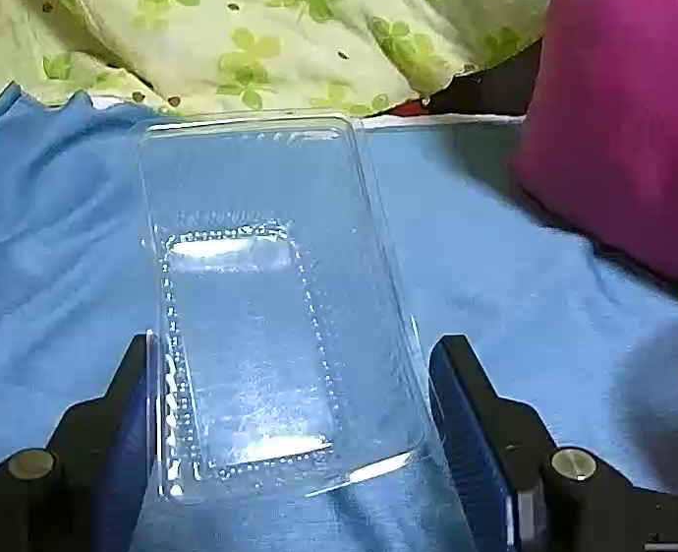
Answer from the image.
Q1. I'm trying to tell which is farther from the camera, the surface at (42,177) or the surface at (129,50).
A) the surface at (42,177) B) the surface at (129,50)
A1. B)

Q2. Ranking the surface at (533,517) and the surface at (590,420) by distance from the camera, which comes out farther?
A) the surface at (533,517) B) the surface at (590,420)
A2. B)

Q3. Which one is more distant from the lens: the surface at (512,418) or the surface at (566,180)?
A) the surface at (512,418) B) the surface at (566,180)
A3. B)

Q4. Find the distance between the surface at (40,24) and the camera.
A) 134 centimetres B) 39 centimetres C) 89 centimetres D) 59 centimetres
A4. C)

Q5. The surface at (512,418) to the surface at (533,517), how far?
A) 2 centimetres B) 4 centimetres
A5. A)

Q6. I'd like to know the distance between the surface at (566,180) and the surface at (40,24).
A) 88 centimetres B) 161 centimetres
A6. A)

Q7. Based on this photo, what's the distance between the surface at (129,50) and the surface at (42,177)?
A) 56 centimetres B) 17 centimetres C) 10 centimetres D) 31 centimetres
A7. D)

